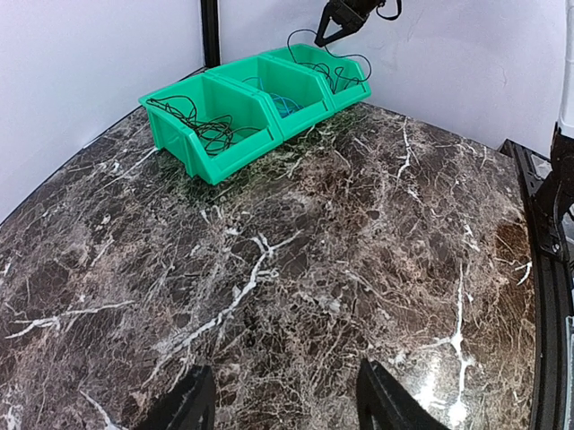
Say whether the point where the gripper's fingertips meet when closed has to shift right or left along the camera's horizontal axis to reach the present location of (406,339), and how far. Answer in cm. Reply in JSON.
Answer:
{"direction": "right", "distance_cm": 11.8}

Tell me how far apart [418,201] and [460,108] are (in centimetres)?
32.0

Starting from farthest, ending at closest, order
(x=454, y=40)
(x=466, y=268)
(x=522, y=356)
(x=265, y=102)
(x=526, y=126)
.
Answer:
(x=526, y=126), (x=454, y=40), (x=265, y=102), (x=466, y=268), (x=522, y=356)

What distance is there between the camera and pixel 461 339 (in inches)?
10.05

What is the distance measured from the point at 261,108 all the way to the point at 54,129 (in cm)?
34.9

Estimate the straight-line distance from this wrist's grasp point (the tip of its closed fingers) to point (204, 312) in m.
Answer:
0.199

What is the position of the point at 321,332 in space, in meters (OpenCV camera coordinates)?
(0.038, 0.106, 0.265)

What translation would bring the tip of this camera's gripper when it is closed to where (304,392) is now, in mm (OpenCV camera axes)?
(18, 94, 136)

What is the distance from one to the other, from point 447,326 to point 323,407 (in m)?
0.149

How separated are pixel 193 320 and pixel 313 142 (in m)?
0.310

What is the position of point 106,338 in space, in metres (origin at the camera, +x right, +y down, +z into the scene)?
(-0.165, 0.116, 0.246)

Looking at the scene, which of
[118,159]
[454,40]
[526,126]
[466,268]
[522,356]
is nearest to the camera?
[522,356]

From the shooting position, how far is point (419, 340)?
0.845 feet

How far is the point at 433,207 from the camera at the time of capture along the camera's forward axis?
376 mm

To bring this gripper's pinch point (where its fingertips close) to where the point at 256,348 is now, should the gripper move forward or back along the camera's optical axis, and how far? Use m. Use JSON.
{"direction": "forward", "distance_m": 0.160}

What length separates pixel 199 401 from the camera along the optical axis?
6.9cm

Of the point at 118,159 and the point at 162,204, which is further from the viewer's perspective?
the point at 118,159

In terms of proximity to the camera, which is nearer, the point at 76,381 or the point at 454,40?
the point at 76,381

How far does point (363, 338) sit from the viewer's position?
10.29 inches

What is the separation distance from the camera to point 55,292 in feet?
0.885

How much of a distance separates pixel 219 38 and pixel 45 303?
68.6cm

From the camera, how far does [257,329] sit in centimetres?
26.5

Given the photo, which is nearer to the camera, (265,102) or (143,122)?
(265,102)

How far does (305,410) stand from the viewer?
0.713ft

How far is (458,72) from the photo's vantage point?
0.490m

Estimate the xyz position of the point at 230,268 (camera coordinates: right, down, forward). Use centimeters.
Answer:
(-5.0, 5.3, 30.7)

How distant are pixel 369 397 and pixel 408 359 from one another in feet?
0.710
